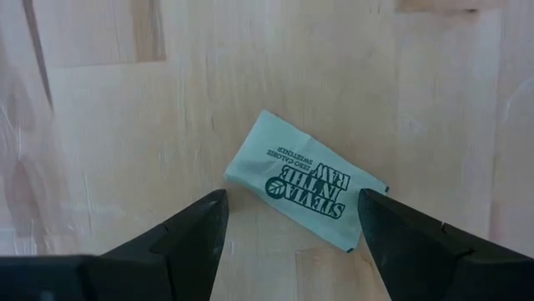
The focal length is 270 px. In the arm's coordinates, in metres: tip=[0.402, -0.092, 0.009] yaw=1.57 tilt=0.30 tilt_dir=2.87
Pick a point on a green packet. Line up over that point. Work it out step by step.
Green packet: at (301, 178)
Where the gripper would land: (294, 200)
Gap right in the image ≈ 0.002 m
Gap up in the image ≈ 0.010 m
Image right, in the arm's axes = (cos(yaw), sin(yaw)) = (cos(1.57), sin(1.57)) = (0.001, 1.000)
Image up, in the arm's axes = (-sin(yaw), cos(yaw)) = (-1.000, 0.001)
Move = gap right × image right + gap up × image up = 0.002 × (0.001, 1.000) + 0.010 × (-1.000, 0.001) = (-0.010, 0.002) m
New position = tip + move = (0.402, -0.092) + (-0.010, 0.002) = (0.392, -0.090) m
Distance to move = √((-0.010)² + 0.002²) = 0.010 m
Lined up before moving (within 0.02 m)? 0.010 < 0.02, so yes
